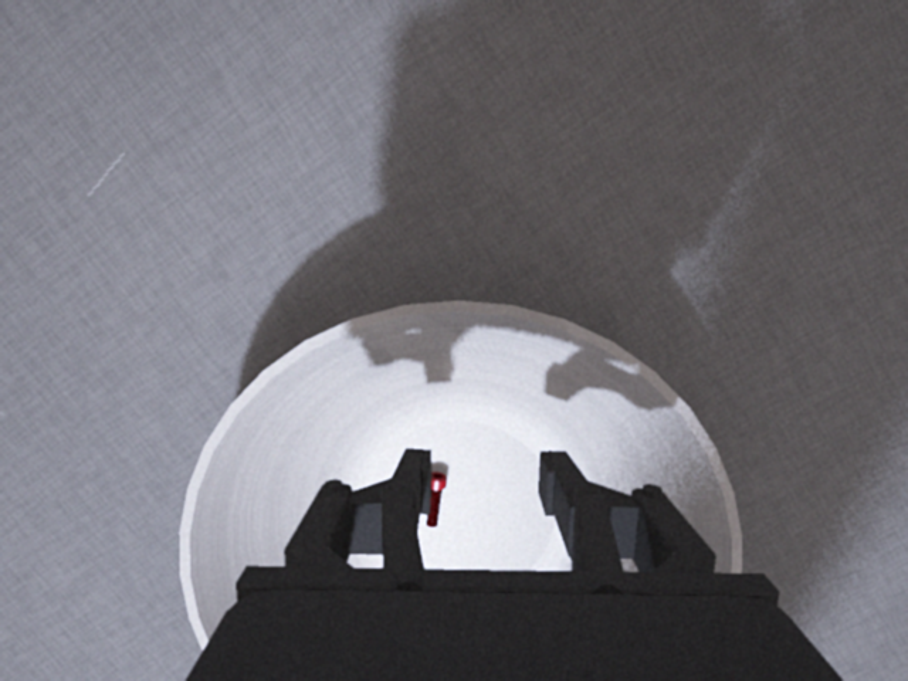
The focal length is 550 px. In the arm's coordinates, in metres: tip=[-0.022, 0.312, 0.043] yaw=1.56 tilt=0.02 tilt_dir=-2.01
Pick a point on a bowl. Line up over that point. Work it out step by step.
Bowl: at (473, 426)
Where the gripper would land: (481, 423)
Gap right in the image: about -0.003 m
Gap up in the image: about -0.001 m
Image right, in the arm's axes = (cos(yaw), sin(yaw)) = (cos(1.56), sin(1.56)) = (0.011, 1.000)
Image up, in the arm's axes = (-sin(yaw), cos(yaw)) = (-1.000, 0.011)
Move = gap right * image right + gap up * image up = -0.003 * (0.011, 1.000) + (-0.001) * (-1.000, 0.011) = (0.001, -0.003) m
New position = tip + move = (-0.022, 0.312) + (0.001, -0.003) = (-0.021, 0.309) m
Distance to move = sqrt(0.001^2 + (-0.003)^2) = 0.003 m
Lined up already (within 0.02 m)? 0.003 < 0.02, so yes
